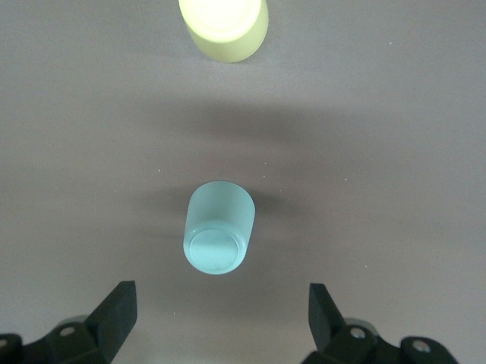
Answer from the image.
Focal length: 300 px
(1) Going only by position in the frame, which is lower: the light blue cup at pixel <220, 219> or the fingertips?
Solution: The fingertips.
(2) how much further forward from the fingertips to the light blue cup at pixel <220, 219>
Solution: 9.9 centimeters.
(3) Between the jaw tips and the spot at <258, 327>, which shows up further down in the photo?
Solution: The spot at <258, 327>.
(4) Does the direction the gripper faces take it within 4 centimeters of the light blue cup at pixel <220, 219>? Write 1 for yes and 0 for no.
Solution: 1
